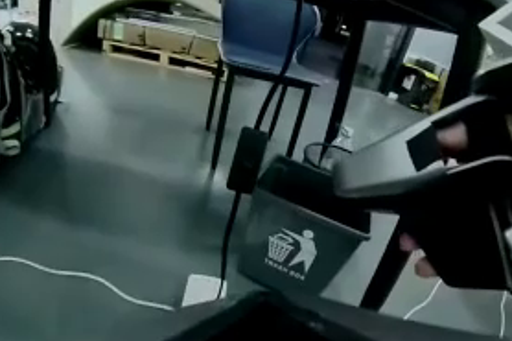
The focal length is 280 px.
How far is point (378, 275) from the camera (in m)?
0.482
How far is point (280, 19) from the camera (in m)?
1.165
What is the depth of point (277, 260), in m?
0.619
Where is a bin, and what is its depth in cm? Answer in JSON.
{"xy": [302, 233], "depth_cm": 55.5}
